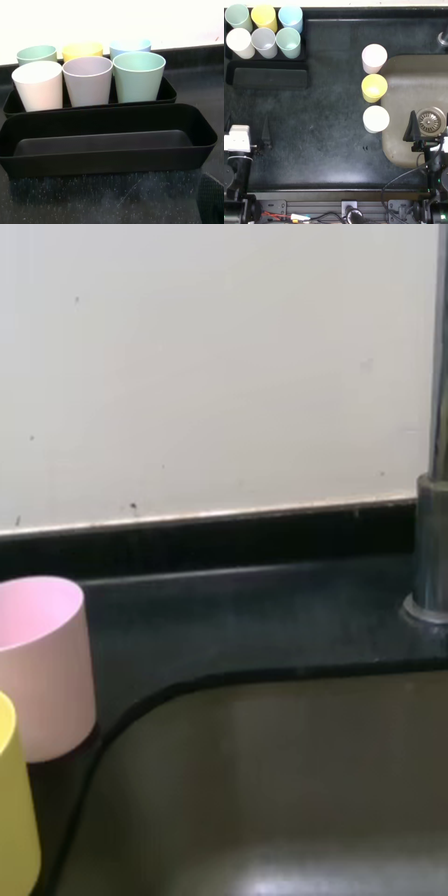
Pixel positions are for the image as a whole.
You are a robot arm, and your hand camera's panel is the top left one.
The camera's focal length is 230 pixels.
[INFO] depth reading for the full tray at (170, 92) (inches): 14.7
[INFO] the empty tray at (101, 160) depth estimate (inches): 10.6
[INFO] the empty tray at (101, 160) / the full tray at (170, 92) distance (inches): 6.6
